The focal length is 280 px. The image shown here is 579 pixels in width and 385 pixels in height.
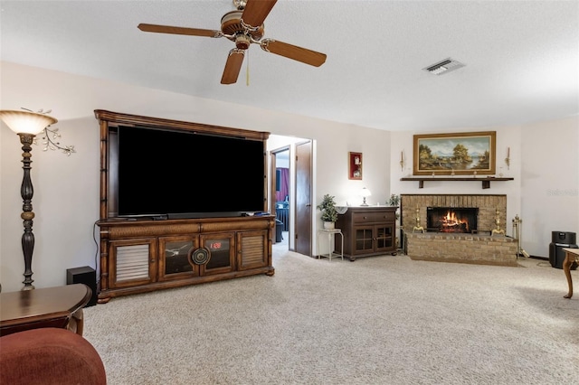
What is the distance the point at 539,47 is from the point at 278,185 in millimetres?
7877

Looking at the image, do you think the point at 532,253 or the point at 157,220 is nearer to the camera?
the point at 157,220

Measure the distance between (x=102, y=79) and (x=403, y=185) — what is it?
17.7 feet

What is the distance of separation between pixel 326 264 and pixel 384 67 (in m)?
3.04

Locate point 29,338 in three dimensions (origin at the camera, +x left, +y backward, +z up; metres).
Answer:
(0.99, -1.09, -0.56)

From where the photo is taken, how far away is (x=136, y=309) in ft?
9.12

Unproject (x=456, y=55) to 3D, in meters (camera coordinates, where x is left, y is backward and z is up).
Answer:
(-1.59, -2.72, 1.31)

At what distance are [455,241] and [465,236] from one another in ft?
0.66

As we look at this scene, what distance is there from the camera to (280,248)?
19.9 feet

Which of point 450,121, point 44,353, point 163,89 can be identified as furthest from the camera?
point 450,121

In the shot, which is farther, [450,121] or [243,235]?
[450,121]

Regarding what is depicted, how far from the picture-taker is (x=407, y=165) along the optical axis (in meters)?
5.97

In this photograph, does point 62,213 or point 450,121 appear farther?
point 450,121

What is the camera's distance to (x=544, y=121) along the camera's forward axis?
5.21 meters

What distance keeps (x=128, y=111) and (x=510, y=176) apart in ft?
21.7

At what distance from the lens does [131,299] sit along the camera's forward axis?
9.97ft

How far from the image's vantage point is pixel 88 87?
10.6ft

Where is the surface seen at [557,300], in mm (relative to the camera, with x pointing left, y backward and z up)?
(-2912, -3088, -1174)

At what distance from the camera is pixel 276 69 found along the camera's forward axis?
304cm

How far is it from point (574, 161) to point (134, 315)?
22.9 feet

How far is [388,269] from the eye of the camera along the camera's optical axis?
435 cm

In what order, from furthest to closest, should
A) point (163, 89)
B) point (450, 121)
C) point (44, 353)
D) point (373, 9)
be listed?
point (450, 121) → point (163, 89) → point (373, 9) → point (44, 353)

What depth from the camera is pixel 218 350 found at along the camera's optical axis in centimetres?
205
